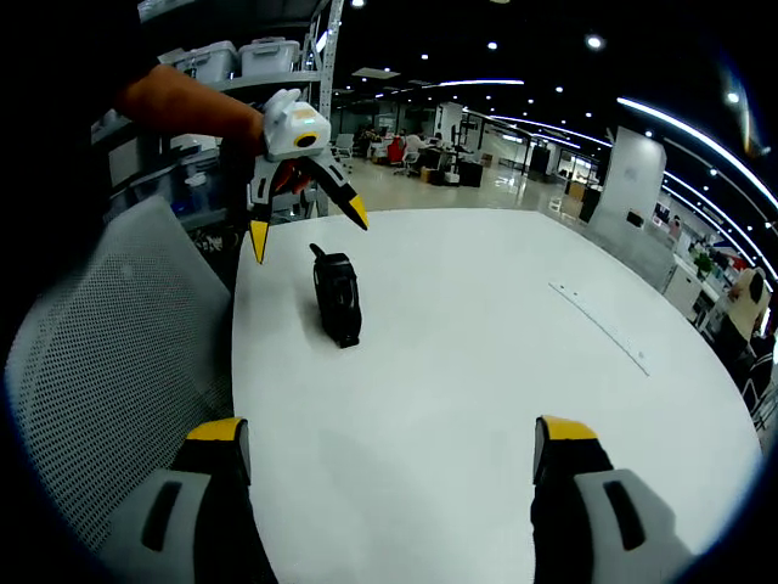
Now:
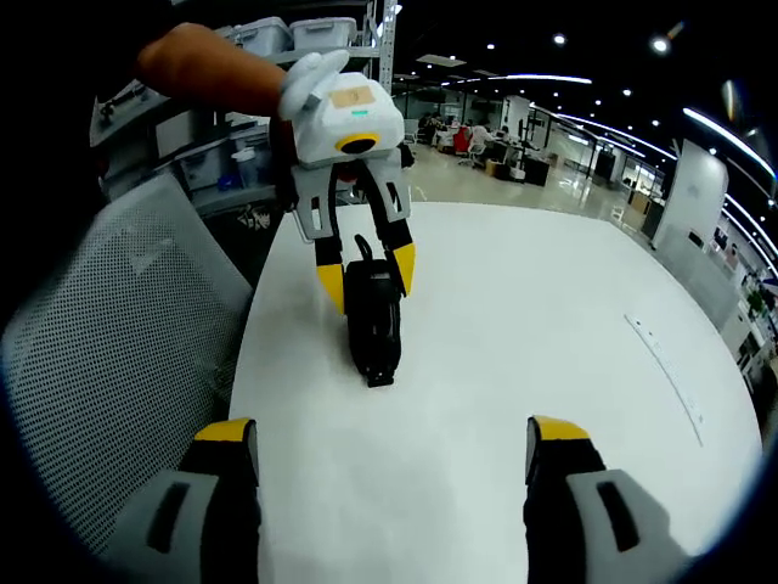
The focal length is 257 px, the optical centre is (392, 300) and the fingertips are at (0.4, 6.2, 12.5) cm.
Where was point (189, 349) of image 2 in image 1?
[179, 359]
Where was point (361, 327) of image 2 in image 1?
[329, 301]
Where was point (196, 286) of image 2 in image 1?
[183, 300]
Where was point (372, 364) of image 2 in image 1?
[341, 329]
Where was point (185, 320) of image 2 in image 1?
[176, 332]
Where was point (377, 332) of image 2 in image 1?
[343, 302]
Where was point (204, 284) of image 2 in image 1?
[190, 297]
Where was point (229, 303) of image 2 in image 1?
[211, 314]
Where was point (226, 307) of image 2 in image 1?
[209, 317]
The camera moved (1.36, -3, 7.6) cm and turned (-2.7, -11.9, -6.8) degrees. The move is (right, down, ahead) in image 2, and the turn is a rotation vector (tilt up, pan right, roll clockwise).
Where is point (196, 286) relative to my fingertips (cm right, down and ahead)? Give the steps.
Match in image 1: (183, 300)
Lens distortion: too large to triangulate
Depth by eye ~ 22.8 cm
Right of the camera ~ -22.1 cm
Down from the camera ~ -1.6 cm
Offset = (right, down, depth) - fingertips = (-22.1, -1.6, 22.8) - (0.4, 6.2, 12.5) = (-22.5, -7.8, 10.3) cm
Is that point where the fingertips would close? no
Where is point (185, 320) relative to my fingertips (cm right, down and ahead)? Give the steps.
Match in image 1: (176, 332)
Lens distortion: large, but it has little effect on this depth
Without the rotation = (176, 332) rotated by (2.7, 11.9, 6.8) degrees = (254, 297)
Shift in x = 254 - 185 = 69 px
Pixels from centre = 254 - 392 = -138 px
Depth = (focal length * move right - pixels from centre * move ahead) / shift = (257 * 1.36 - (-138) * 7.6) / 69 = (349.52 - (-1048.8)) / 69 = 1398.32 / 69 = 20.3 cm
Right of the camera ~ -21.6 cm
Down from the camera ~ 2.0 cm
Offset = (right, down, depth) - fingertips = (-21.6, 2.0, 20.3) - (0.4, 6.2, 12.5) = (-22.0, -4.2, 7.8) cm
Is that point where the fingertips would close? no
